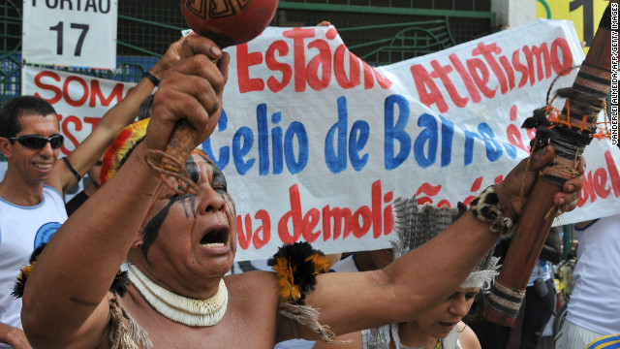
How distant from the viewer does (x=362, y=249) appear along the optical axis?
378 centimetres

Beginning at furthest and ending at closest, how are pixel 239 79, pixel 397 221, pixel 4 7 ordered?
pixel 4 7, pixel 239 79, pixel 397 221

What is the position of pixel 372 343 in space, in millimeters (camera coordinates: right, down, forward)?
(266, 720, 2918)

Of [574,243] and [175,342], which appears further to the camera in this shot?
[574,243]

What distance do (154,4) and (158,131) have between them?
5.98 metres

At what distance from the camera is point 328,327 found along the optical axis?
6.56ft

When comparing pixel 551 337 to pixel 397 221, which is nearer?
pixel 397 221

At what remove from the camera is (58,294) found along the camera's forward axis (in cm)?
129

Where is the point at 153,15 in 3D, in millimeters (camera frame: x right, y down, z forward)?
(-1555, -1584, 6812)

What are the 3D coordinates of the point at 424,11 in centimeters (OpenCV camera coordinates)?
(112, -160, 671)

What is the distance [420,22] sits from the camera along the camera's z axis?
21.6ft

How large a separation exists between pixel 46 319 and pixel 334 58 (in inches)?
109

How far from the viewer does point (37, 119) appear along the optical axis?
3516 mm

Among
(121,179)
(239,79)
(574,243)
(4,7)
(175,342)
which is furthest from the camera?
(574,243)

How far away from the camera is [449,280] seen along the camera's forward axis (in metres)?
1.96

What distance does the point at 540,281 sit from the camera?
520 cm

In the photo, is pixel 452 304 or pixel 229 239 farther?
pixel 452 304

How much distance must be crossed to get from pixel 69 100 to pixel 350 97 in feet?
7.36

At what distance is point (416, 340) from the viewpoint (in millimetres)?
3008

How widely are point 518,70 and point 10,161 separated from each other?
9.60 ft

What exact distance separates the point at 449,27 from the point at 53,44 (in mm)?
3988

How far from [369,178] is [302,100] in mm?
576

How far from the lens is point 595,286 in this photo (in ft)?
13.2
